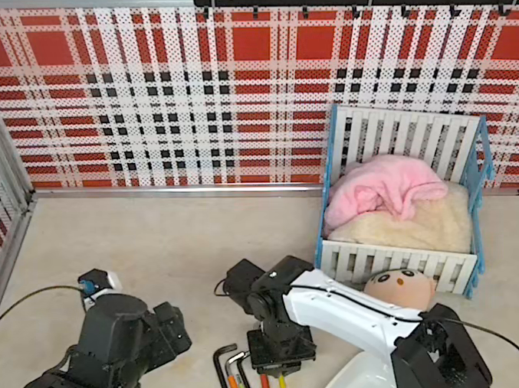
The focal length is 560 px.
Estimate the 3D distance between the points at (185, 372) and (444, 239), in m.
0.53
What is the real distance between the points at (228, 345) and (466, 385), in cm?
47.9
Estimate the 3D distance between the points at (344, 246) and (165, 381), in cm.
39.2
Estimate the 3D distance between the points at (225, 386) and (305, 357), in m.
0.16
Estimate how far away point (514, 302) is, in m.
1.05
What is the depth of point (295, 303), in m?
0.71
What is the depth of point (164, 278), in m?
1.08
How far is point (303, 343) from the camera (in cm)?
88.8
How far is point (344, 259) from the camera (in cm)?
103.0
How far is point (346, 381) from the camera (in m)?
0.90
